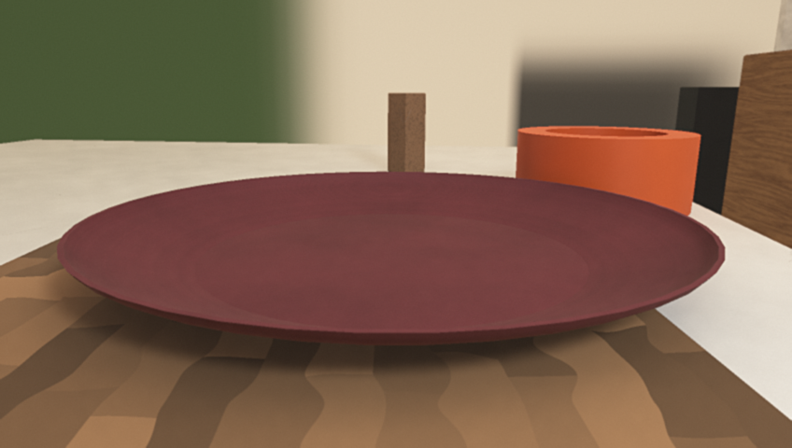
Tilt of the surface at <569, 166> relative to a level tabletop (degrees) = 90
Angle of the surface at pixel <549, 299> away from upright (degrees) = 90
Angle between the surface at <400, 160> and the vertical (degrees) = 0
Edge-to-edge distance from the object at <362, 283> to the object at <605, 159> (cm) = 0.5
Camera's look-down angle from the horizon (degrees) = 13
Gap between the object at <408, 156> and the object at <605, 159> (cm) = 12.1
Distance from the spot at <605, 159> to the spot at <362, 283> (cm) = 18.0
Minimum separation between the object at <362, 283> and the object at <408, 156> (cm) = 12.8
